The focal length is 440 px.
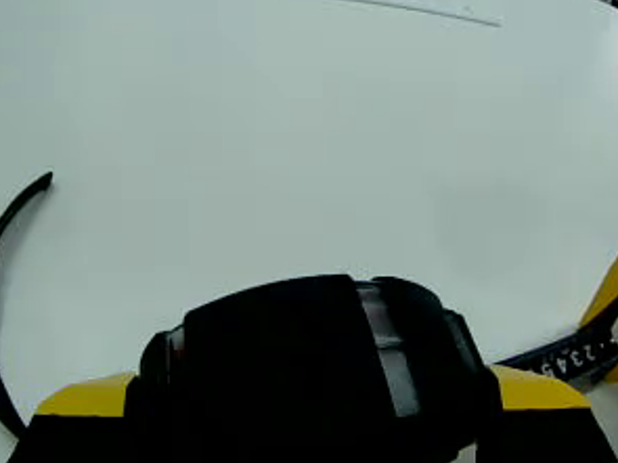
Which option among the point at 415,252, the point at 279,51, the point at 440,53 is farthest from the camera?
the point at 440,53

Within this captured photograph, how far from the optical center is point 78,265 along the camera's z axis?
174 millimetres

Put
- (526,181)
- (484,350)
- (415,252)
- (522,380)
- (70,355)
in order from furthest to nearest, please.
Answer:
(526,181) > (415,252) > (484,350) > (70,355) > (522,380)

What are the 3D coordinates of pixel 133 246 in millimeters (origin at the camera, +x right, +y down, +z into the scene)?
(-78, 8, 188)

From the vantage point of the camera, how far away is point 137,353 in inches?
6.16

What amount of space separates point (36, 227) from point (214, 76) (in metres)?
0.164

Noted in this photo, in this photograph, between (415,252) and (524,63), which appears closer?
(415,252)

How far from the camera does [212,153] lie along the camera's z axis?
0.237 metres

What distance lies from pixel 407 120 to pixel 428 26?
0.709 ft

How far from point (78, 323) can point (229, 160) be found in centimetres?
11.9

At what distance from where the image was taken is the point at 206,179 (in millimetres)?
223

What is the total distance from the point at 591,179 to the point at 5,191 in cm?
39.0

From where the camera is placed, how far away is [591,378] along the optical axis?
176 millimetres

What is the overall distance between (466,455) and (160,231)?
16.0 cm

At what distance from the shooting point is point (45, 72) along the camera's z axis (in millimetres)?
258

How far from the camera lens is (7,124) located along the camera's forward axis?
0.717 feet

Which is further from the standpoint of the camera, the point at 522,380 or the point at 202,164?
the point at 202,164

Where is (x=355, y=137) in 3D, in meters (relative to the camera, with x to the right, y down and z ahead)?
(0.028, -0.058, 0.271)

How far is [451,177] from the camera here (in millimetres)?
261

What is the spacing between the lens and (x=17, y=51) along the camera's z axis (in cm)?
26.9

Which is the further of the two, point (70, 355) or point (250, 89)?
point (250, 89)

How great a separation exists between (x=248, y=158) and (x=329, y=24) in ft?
0.725

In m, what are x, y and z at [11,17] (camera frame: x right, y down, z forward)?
(-0.275, -0.178, 0.303)
